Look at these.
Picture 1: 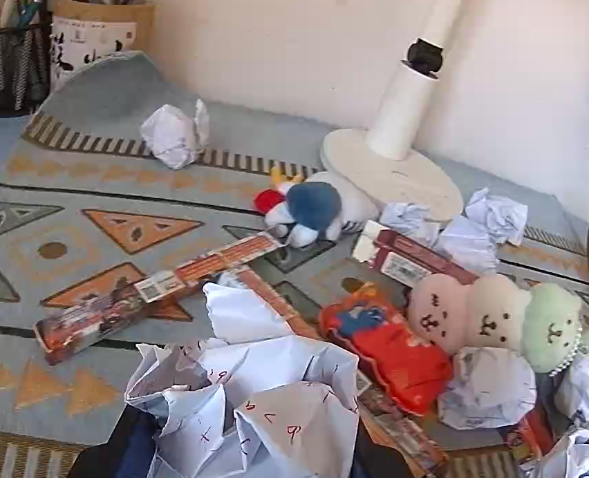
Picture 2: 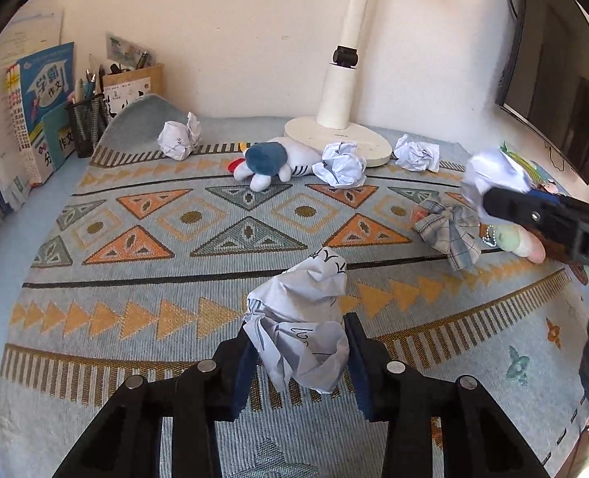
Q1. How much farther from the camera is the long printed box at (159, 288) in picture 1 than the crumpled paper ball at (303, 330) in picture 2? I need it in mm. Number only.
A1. 126

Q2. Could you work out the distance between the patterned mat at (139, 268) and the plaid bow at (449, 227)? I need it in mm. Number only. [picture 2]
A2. 249

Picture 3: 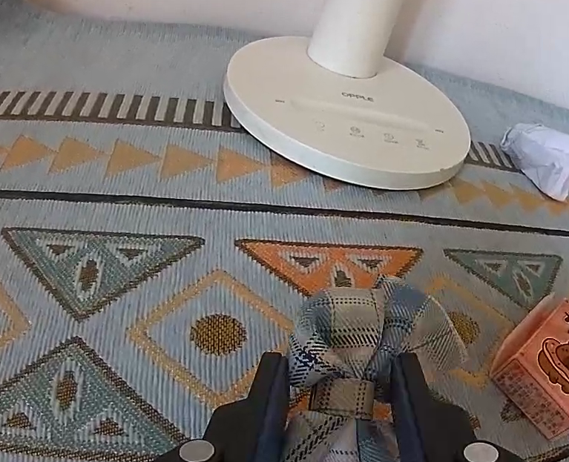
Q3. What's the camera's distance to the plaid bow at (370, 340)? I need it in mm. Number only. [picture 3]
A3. 115

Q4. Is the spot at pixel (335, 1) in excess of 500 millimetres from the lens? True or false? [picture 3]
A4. false

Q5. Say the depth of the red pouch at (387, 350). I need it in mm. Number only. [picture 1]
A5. 225

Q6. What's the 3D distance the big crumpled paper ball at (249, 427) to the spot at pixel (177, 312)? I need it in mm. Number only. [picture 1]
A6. 146

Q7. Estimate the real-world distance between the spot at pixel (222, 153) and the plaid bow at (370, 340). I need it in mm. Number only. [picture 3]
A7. 139

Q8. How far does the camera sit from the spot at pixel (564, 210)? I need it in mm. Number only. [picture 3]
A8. 270

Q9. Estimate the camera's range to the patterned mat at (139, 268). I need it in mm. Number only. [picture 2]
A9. 156

